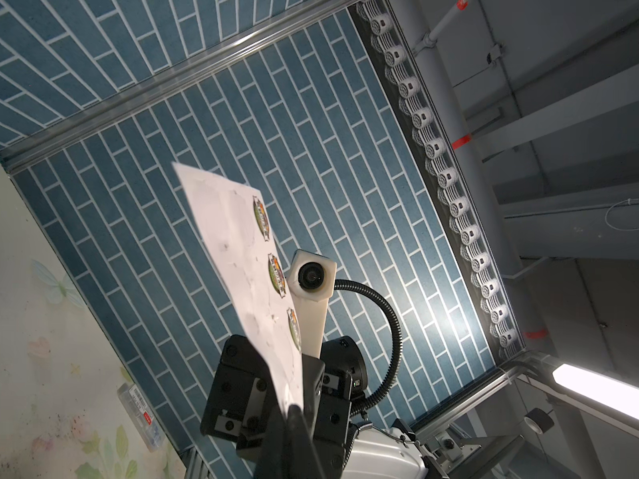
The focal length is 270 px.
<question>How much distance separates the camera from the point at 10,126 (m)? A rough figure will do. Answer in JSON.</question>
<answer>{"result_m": 0.44}</answer>
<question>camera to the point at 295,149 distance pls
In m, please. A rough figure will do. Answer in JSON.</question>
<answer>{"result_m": 0.67}</answer>
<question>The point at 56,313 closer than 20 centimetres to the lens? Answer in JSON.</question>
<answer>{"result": false}</answer>
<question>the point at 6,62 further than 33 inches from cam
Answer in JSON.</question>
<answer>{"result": false}</answer>
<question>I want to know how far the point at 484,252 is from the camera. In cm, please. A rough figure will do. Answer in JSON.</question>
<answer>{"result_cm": 80}</answer>
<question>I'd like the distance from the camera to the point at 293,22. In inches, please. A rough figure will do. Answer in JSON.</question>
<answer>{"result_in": 26}</answer>
